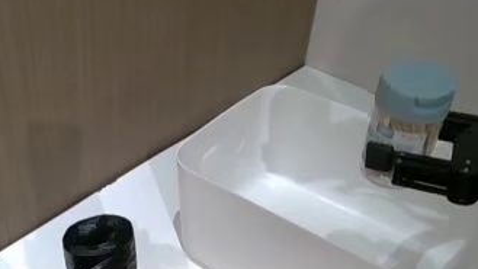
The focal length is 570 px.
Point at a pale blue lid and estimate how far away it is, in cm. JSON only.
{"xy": [414, 92], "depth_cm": 37.9}
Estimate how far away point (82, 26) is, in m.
0.534
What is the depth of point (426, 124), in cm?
38.6
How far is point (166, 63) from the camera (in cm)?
65.0
